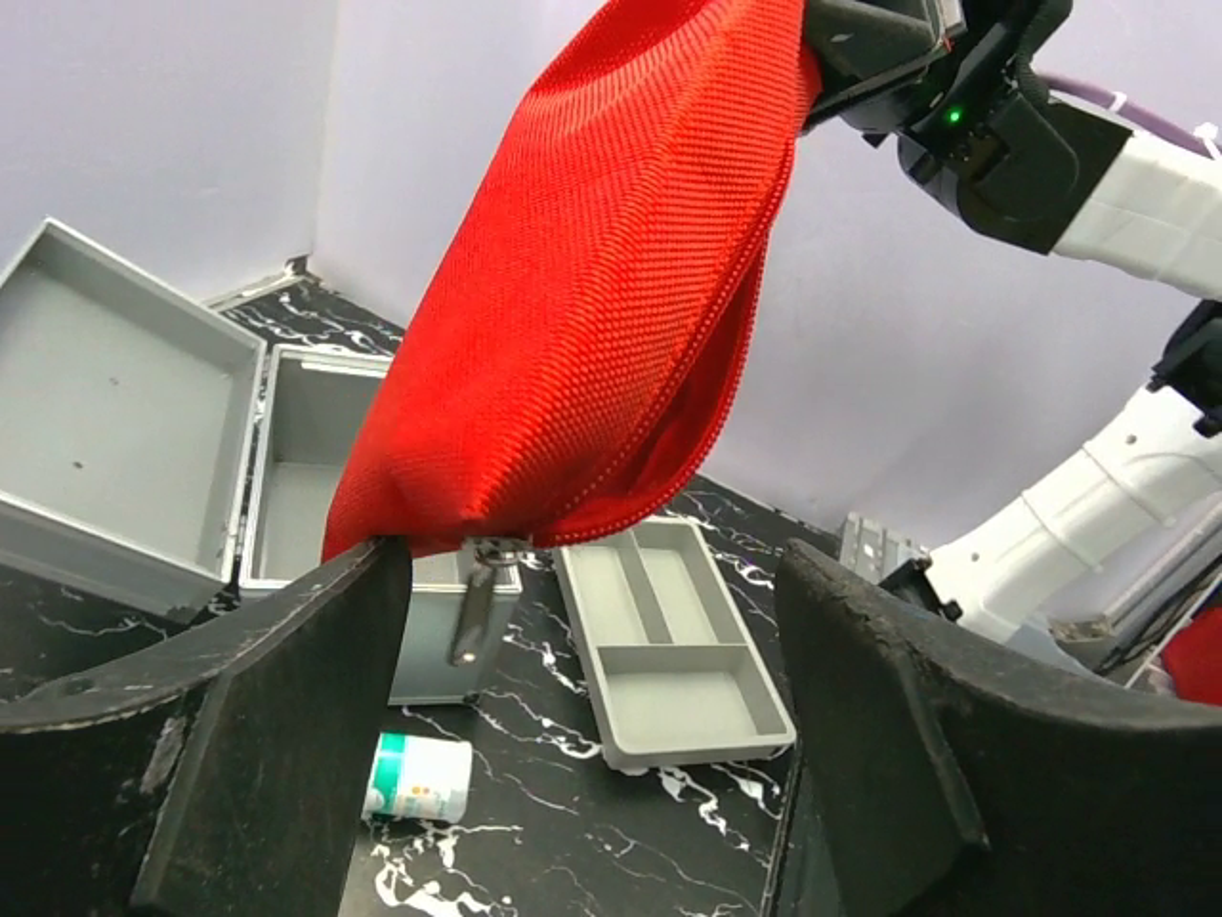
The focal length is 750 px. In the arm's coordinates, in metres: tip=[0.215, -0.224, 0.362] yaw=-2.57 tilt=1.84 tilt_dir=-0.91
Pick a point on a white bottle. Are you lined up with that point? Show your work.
White bottle: at (422, 774)
Where the gripper would land, going straight down: (587, 558)
Gap right in the picture ≈ -0.006 m
Gap up in the picture ≈ 0.140 m (measured in the arm's xy plane; from this camera angle, the point appears below the landing spot)
Picture right, in the arm's axes = (cos(yaw), sin(yaw)) = (cos(-2.57), sin(-2.57)) = (-0.841, -0.541)
Picture up, in the arm's axes = (-sin(yaw), cos(yaw)) = (0.541, -0.841)
Move = gap right × picture right + gap up × picture up = -0.006 × (-0.841, -0.541) + 0.140 × (0.541, -0.841) = (0.081, -0.114) m
Target = tip + move = (0.215, -0.224) + (0.081, -0.114) = (0.296, -0.338) m
Distance to move = √(0.081² + (-0.114)²) = 0.140 m
Lined up (within 0.02 m)? 0.140 ≥ 0.02, so no
